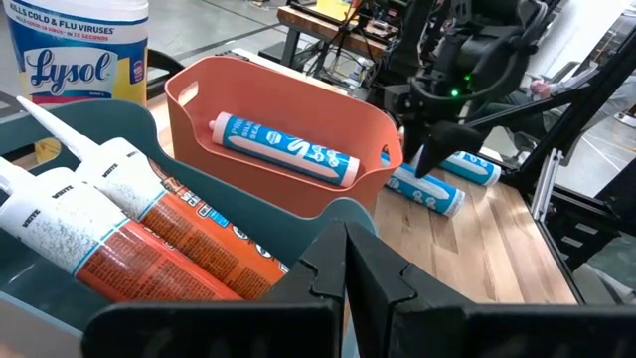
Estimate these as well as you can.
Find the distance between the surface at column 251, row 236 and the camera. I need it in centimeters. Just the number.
32.2
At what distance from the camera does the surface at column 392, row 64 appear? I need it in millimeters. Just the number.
635
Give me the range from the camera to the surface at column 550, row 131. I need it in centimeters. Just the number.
68.0
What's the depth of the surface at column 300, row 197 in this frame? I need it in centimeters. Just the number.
35.8
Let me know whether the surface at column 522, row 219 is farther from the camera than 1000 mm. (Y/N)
N
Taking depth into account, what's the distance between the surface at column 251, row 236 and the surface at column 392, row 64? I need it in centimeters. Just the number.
47.4
